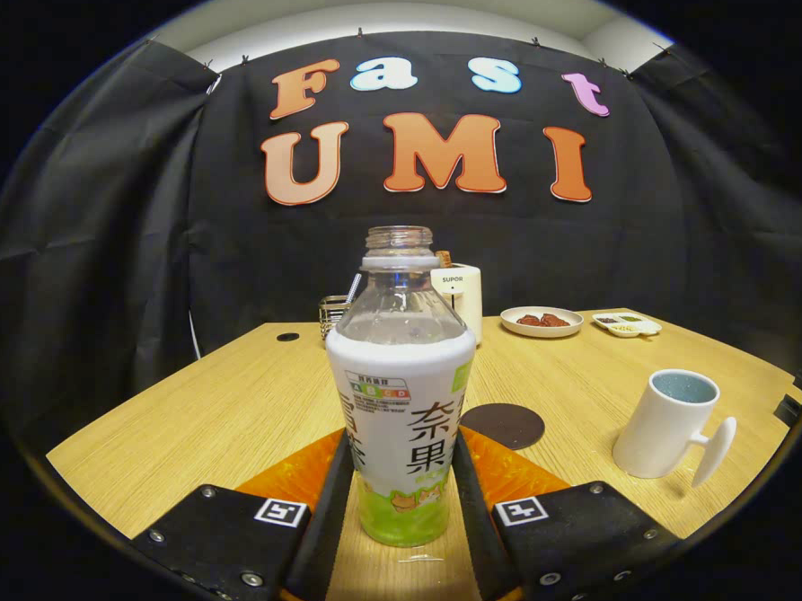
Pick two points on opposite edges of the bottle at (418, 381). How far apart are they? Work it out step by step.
Real span ≈ 4.9 cm
Edge pixels: (339, 397), (469, 371)
Apparent span = √((469 − 339)² + (397 − 371)²) = 133 px
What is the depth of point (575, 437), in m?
0.23
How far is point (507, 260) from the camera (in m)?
0.79
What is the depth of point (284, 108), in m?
0.69
